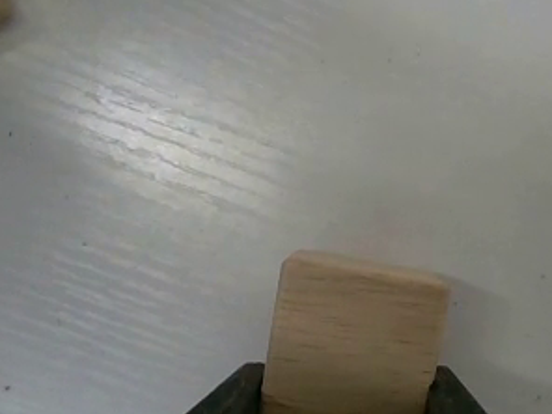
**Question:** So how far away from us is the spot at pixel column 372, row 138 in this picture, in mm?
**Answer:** ~164 mm

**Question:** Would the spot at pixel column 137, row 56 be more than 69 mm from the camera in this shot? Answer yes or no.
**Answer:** yes

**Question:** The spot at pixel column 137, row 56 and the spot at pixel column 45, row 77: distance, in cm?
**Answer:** ~2.0 cm

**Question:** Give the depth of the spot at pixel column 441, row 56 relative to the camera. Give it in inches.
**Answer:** ~6.4 in

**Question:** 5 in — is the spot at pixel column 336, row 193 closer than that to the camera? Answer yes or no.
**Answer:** no

